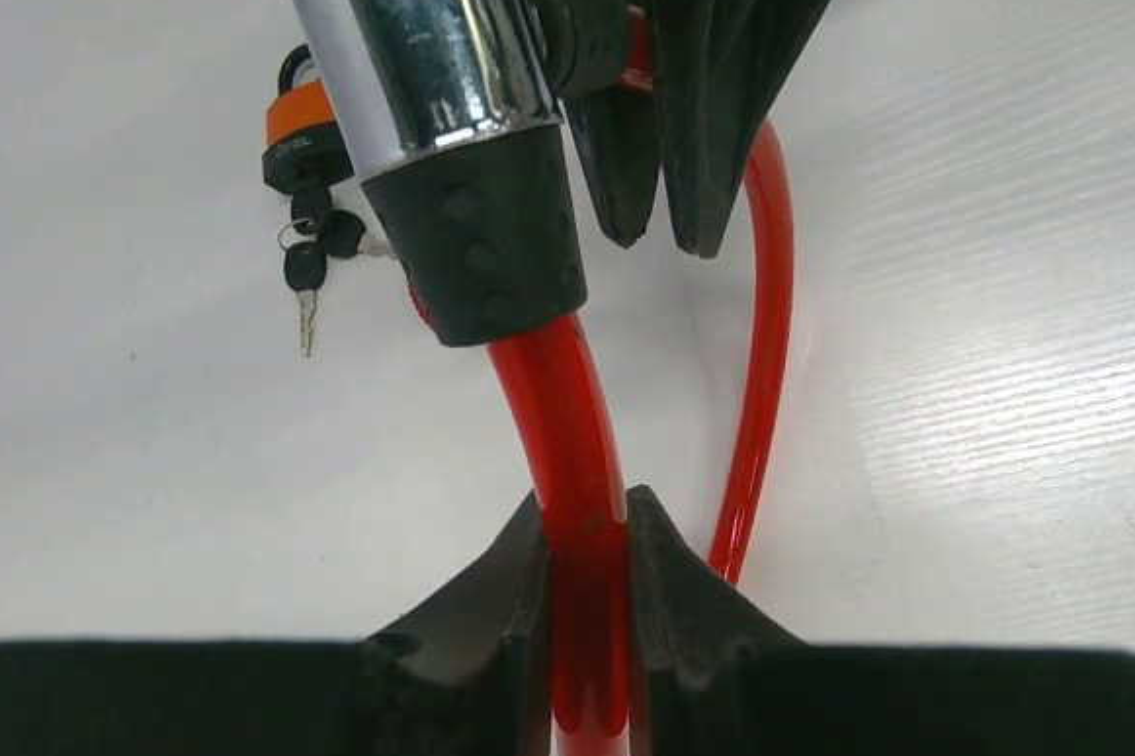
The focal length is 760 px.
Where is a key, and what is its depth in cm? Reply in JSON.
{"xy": [303, 258], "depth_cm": 35.4}
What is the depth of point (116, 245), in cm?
41.3
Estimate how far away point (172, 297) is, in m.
0.392
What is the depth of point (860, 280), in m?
0.268
